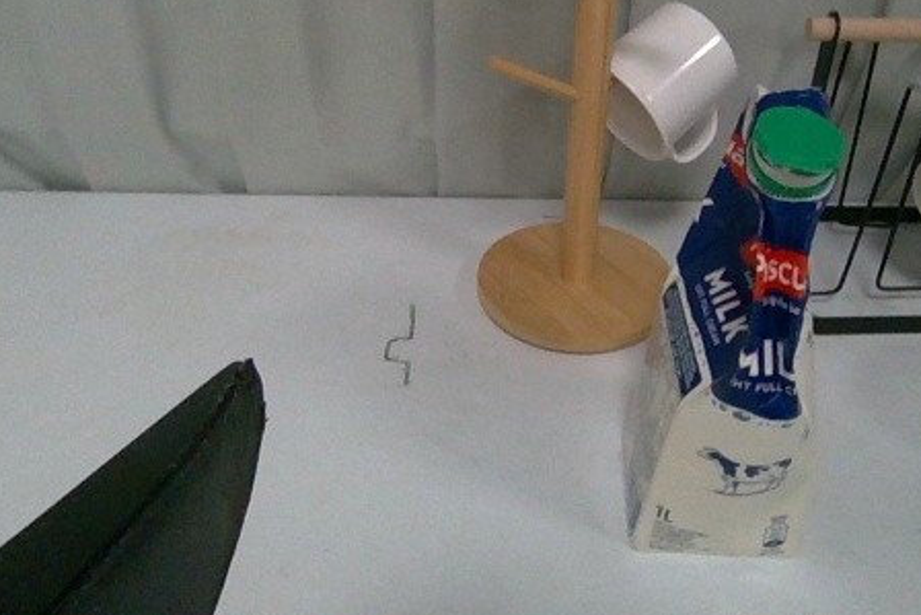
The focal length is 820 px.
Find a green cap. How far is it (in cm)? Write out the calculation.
Location: (798, 145)
Edge pixels: (749, 153), (843, 153)
Apparent span = 843 - 749 = 94 px
Physical span ~ 2.9 cm
Distance = focal length * physical span / apparent span = 820 * 2.9 / 94 = 25.3 cm
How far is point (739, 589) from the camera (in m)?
0.355
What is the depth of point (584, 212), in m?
0.487
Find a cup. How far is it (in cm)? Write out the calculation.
Location: (675, 62)
Edge pixels: (643, 155), (692, 9)
Apparent span = sqrt((692 - 643)**2 + (155 - 9)**2) = 154 px
Physical span ~ 9.0 cm
Distance = focal length * physical span / apparent span = 820 * 9.0 / 154 = 47.9 cm
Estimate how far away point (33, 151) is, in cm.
59.5
